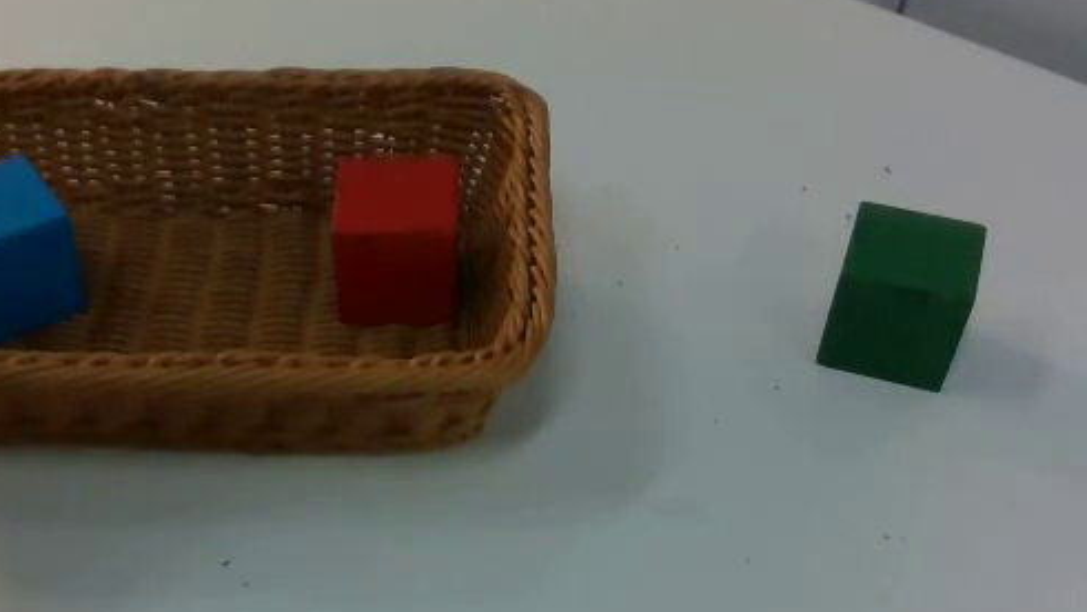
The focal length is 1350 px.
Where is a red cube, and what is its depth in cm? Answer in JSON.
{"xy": [400, 205], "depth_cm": 53.9}
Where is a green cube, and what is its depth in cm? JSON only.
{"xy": [906, 289], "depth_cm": 52.3}
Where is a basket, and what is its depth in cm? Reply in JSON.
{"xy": [202, 227], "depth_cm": 62.2}
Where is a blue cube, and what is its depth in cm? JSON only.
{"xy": [1, 233], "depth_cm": 53.6}
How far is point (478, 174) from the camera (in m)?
0.604
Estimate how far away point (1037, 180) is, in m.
0.645
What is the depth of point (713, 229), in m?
0.625
